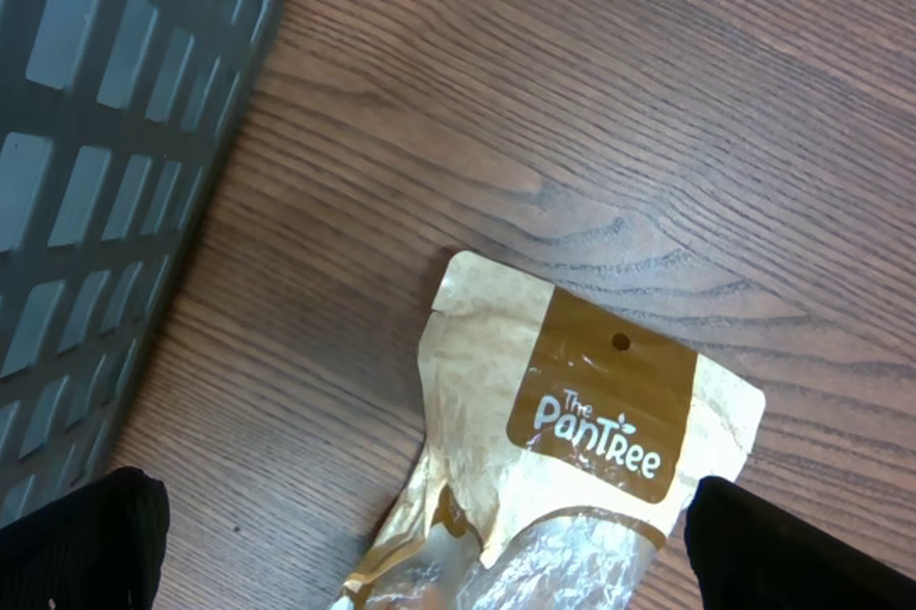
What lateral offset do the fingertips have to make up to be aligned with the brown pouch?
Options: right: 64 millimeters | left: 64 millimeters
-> right: 64 millimeters
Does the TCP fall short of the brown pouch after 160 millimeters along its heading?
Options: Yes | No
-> No
